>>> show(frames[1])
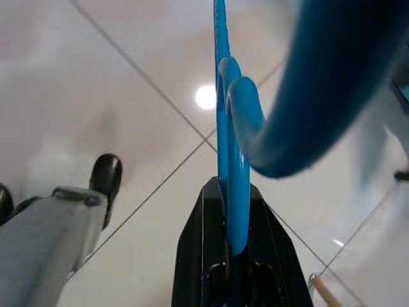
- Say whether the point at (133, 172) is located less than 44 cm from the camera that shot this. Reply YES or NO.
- NO
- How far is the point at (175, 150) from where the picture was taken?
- approx. 63 cm
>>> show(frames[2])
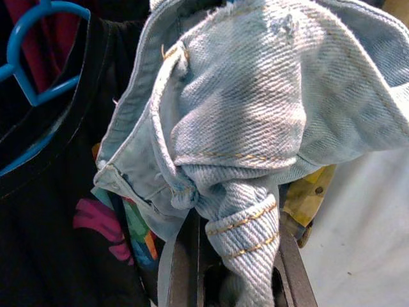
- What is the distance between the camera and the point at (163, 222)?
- approx. 13 cm
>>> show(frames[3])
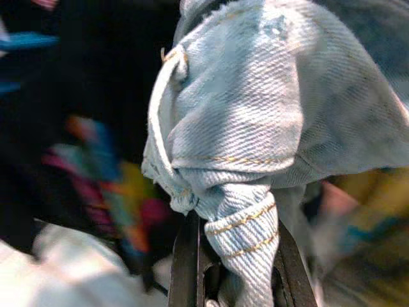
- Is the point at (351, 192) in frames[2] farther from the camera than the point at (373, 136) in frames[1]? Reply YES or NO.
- NO
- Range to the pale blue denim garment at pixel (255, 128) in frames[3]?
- approx. 6 cm
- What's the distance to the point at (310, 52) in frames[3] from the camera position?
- approx. 6 cm
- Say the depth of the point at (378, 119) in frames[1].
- approx. 79 cm
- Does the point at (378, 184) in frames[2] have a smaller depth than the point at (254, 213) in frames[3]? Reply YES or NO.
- NO
